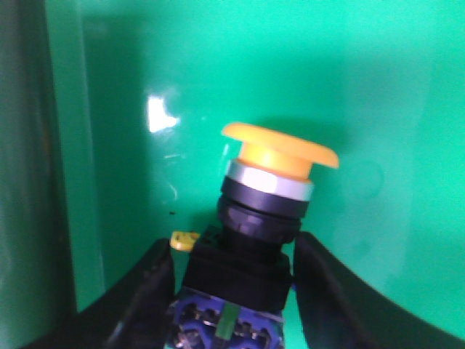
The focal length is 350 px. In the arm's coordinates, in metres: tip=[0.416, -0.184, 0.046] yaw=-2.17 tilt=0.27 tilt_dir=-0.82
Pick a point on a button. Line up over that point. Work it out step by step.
Button: at (280, 149)
Where the gripper would land: (237, 263)
Error right in the picture ≈ 0.011 m
Error up in the picture ≈ 0.038 m
Picture right, in the arm's axes = (cos(yaw), sin(yaw)) = (cos(-2.17), sin(-2.17)) = (-0.564, -0.826)
Picture up, in the arm's axes = (-sin(yaw), cos(yaw)) = (0.826, -0.564)
Move = error right × picture right + error up × picture up = 0.011 × (-0.564, -0.826) + 0.038 × (0.826, -0.564) = (0.025, -0.031) m
Goal = tip + move = (0.416, -0.184) + (0.025, -0.031) = (0.441, -0.215) m
Length of the move = √(0.025² + (-0.031)²) = 0.040 m
Already lined up (within 0.02 m)? 0.040 ≥ 0.02, so no
